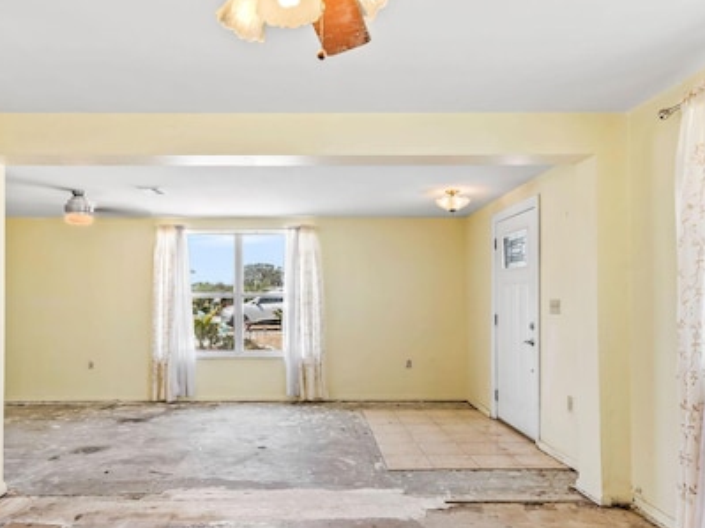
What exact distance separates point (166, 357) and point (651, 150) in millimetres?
5229

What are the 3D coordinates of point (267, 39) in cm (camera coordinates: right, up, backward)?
(-36, 94, -230)

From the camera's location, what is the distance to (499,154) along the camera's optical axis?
3.32 meters

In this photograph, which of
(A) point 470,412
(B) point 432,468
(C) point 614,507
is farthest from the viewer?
(A) point 470,412

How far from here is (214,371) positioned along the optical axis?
6.45m

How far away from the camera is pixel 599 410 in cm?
327

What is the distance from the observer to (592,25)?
7.59 ft

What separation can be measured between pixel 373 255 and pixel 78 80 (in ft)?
14.4

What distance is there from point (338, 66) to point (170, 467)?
120 inches

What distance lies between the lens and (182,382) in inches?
247

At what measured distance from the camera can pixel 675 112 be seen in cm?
289

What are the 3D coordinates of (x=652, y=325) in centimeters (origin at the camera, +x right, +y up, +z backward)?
(166, -35, -311)

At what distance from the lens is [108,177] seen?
4.38 m

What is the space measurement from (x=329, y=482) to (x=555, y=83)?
2.76 m

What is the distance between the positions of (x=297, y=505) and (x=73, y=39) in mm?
2704

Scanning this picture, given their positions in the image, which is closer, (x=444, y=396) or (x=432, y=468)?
(x=432, y=468)

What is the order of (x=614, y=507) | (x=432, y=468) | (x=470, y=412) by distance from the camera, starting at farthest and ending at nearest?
(x=470, y=412) → (x=432, y=468) → (x=614, y=507)

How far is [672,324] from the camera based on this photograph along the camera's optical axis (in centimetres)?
296

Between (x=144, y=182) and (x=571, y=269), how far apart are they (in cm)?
348

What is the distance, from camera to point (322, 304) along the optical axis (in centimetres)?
646

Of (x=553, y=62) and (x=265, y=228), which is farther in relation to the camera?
(x=265, y=228)

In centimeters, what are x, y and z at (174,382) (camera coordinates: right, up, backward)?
(-213, -141, -622)

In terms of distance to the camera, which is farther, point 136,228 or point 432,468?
point 136,228
